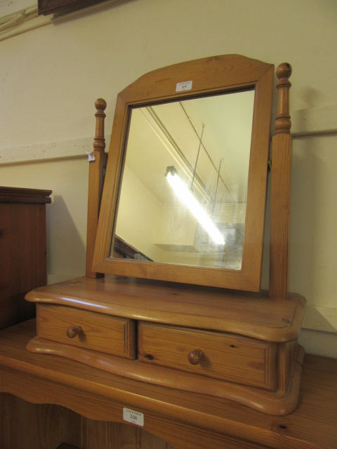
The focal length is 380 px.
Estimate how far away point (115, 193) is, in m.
0.87
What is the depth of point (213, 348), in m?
0.61
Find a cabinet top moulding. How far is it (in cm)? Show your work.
Pixel: (182, 304)
Edges: (30, 292), (300, 319)
Apparent span = sqrt((300 - 30)^2 + (319 - 292)^2) = 271 px
True span ≈ 48.0 cm
Distance = focal length * true span / apparent span = 380 * 48.0 / 271 = 67.3 cm
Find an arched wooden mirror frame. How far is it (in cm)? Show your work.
Pixel: (257, 181)
Edges: (173, 280), (215, 57)
Apparent span = sqrt((215 - 173)^2 + (280 - 57)^2) = 227 px
True span ≈ 46.3 cm
Distance = focal length * true span / apparent span = 380 * 46.3 / 227 = 77.5 cm
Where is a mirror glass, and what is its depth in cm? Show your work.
Pixel: (186, 181)
Edges: (165, 262), (210, 95)
Apparent span = sqrt((210 - 165)^2 + (262 - 95)^2) = 173 px
True span ≈ 36.6 cm
Distance = focal length * true span / apparent span = 380 * 36.6 / 173 = 80.4 cm
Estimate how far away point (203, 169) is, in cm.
80.0
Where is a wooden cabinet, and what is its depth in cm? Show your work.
Pixel: (177, 337)
Edges: (26, 297), (302, 360)
Apparent span = sqrt((302 - 26)^2 + (360 - 297)^2) = 283 px
True span ≈ 47.7 cm
Distance = focal length * true span / apparent span = 380 * 47.7 / 283 = 64.0 cm
